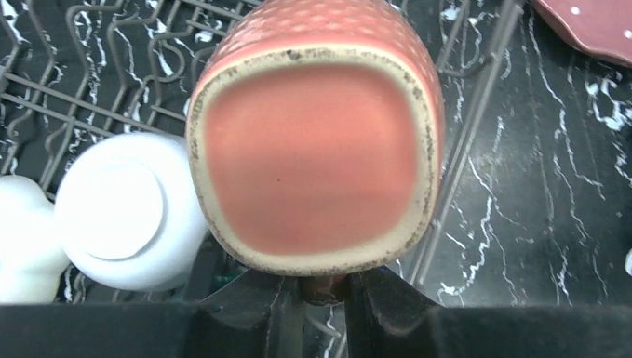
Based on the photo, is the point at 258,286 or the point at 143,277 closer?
the point at 258,286

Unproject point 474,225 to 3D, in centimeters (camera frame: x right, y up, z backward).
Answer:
(11.8, -3.5, -29.4)

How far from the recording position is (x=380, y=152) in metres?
0.074

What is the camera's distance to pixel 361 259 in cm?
8.6

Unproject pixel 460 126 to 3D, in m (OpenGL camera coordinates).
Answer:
(0.110, 0.039, -0.302)

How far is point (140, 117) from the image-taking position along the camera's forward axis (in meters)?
0.304

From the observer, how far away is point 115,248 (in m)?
0.231

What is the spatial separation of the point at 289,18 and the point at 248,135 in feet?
0.080

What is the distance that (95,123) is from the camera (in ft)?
0.998

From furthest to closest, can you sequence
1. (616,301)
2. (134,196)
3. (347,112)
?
(616,301), (134,196), (347,112)

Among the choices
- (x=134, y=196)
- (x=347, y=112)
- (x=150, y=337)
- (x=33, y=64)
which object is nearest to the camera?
(x=150, y=337)

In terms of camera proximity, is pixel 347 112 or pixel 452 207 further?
pixel 452 207

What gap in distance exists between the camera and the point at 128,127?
302mm

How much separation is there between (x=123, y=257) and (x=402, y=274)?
184mm

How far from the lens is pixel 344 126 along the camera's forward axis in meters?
0.073

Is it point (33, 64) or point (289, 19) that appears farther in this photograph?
point (33, 64)

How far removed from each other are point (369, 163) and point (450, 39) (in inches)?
10.63

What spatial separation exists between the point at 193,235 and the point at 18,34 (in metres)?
0.221

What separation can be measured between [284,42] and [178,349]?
0.179 ft

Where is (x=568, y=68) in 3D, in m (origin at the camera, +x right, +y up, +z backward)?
(0.196, 0.086, -0.305)

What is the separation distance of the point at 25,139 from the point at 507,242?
366mm

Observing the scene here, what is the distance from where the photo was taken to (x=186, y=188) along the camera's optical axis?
247 millimetres

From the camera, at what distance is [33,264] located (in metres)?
0.259
